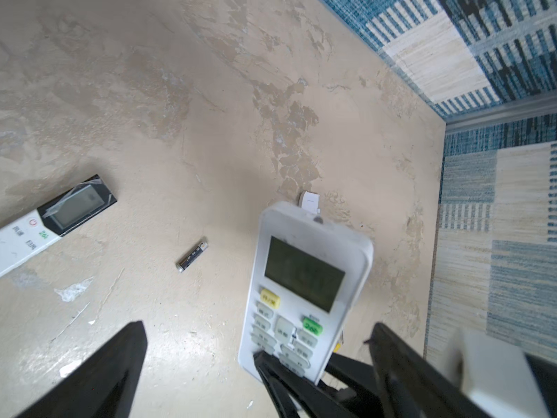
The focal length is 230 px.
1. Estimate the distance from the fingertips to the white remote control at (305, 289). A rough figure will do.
4 centimeters
